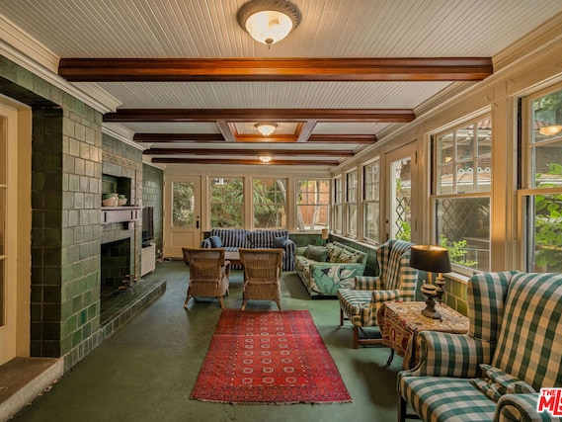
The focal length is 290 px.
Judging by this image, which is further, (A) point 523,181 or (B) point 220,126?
(B) point 220,126

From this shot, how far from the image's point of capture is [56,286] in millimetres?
2427

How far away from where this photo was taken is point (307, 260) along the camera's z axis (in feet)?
18.9

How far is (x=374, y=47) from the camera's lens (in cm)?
221

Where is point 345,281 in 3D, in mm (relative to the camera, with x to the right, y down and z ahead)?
(960, 1058, 4491)

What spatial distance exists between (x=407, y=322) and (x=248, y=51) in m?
2.37

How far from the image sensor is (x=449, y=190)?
10.4 feet

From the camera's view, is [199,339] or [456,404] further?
[199,339]

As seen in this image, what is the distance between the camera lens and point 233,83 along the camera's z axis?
2.77 meters

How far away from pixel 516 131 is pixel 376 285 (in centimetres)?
208

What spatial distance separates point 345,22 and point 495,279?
6.20 ft

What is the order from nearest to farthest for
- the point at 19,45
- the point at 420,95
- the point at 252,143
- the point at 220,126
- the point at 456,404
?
1. the point at 456,404
2. the point at 19,45
3. the point at 420,95
4. the point at 220,126
5. the point at 252,143

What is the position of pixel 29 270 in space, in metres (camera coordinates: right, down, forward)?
(-2.14, 0.50, 2.41)

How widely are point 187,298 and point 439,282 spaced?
10.3 ft

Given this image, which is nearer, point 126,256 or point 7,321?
point 7,321

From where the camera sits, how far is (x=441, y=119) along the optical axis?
3.13 metres

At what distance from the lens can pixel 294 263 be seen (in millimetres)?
6679

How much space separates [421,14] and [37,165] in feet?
10.2

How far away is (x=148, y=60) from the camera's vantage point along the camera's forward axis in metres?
2.32

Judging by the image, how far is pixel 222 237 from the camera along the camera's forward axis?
7267mm

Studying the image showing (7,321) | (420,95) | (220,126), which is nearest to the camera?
(7,321)

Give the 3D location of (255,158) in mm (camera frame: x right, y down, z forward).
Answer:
(-611, -1222, 6867)

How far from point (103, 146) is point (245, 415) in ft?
12.2
